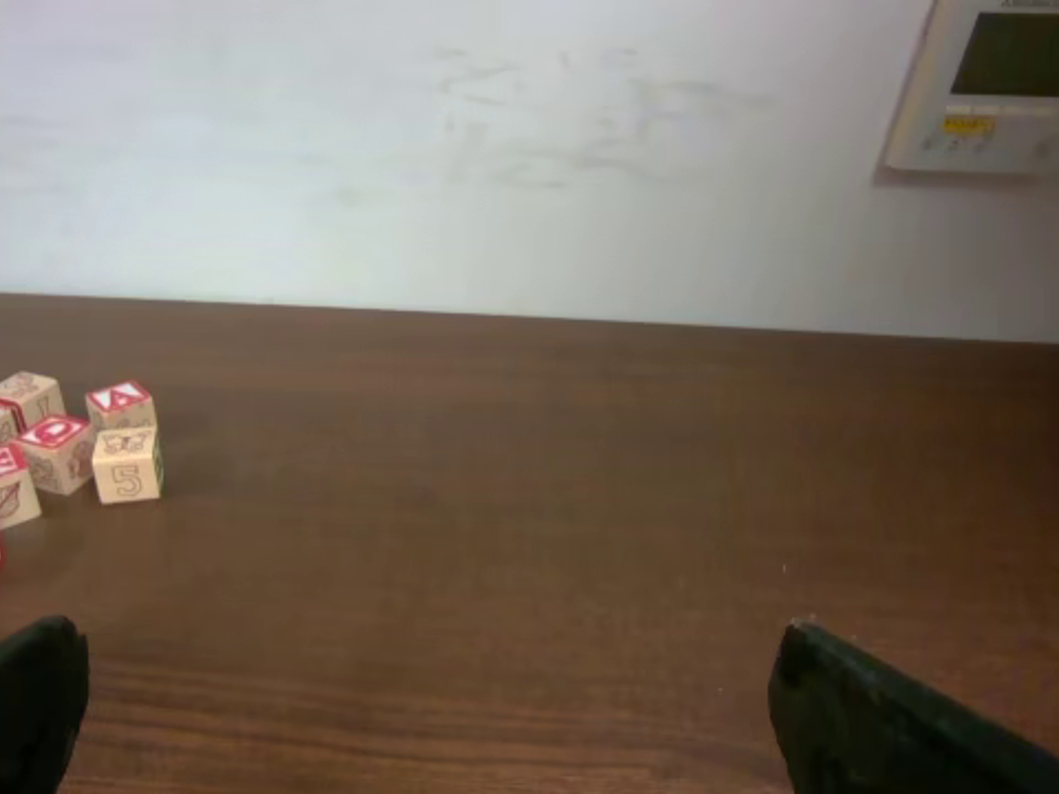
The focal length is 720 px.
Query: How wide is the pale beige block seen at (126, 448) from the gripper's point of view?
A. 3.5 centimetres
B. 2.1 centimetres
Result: A
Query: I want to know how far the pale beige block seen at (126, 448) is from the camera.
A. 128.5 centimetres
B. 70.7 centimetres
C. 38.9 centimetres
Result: C
